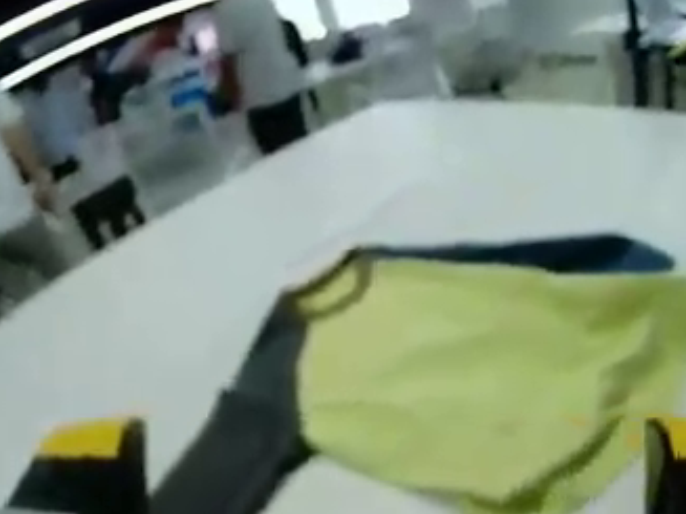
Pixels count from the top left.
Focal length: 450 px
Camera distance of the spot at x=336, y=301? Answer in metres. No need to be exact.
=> 0.53 metres
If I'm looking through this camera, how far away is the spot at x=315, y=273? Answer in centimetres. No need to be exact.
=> 61 centimetres
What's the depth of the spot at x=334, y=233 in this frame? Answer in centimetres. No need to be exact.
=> 70 centimetres
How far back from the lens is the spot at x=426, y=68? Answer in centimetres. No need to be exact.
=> 267 centimetres
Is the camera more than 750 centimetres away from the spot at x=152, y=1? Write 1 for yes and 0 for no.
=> 0
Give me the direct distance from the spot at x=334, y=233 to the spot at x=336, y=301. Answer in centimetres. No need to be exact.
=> 19 centimetres
